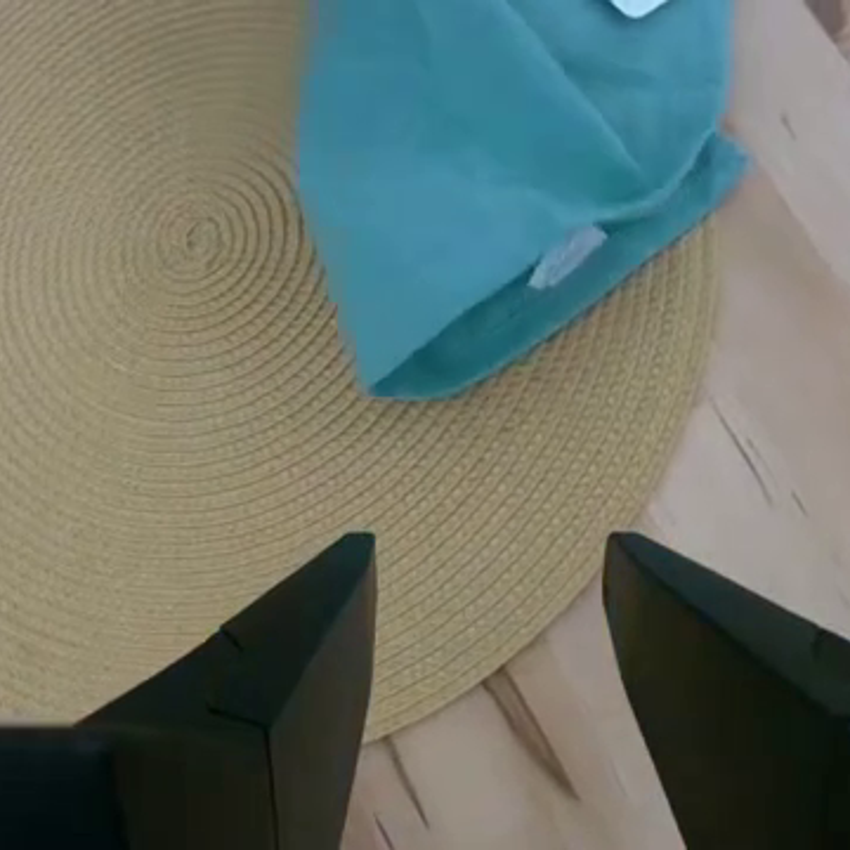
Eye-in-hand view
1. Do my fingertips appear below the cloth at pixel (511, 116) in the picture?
Yes.
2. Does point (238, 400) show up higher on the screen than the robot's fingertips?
Yes.
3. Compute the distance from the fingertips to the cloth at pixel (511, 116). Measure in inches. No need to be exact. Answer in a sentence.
The cloth is 7 inches away.
